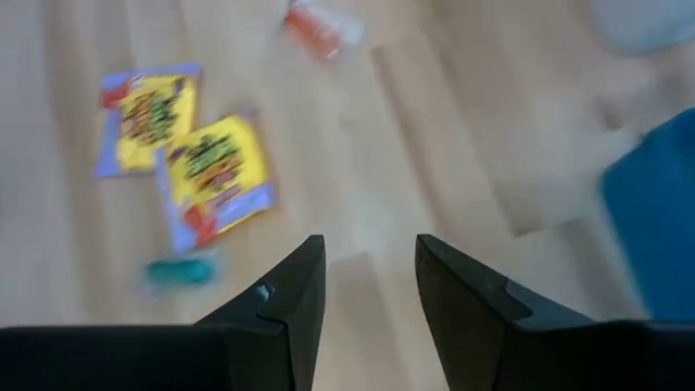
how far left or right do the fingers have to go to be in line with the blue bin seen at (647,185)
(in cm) Right by 13.2 centimetres.
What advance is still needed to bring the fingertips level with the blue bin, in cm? 6.1 centimetres.
